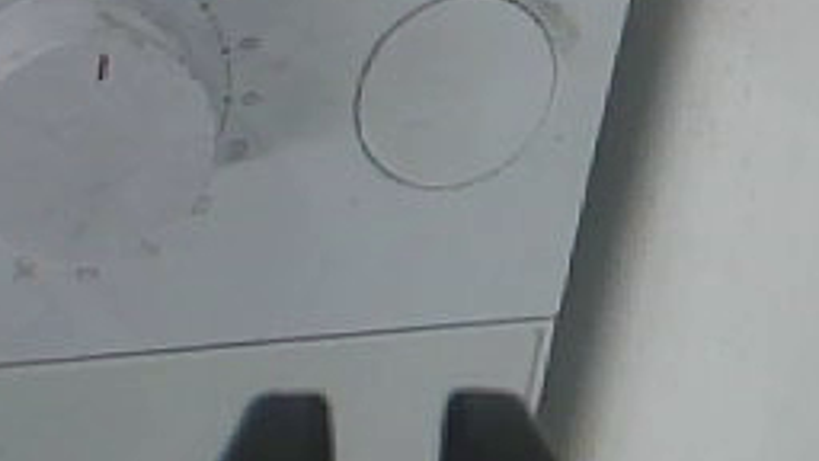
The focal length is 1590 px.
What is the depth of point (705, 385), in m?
0.274
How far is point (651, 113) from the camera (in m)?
0.291
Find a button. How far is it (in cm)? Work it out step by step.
Position in the image: (459, 91)
Edge pixels: (392, 174), (518, 5)
Size in the image = √((518 - 392)² + (174 - 5)²) = 211 px
Physical size ≈ 3.5 cm
Depth = focal length × physical size / size in the image = 1590 × 3.5 / 211 = 26.4 cm
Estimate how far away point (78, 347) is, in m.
0.257
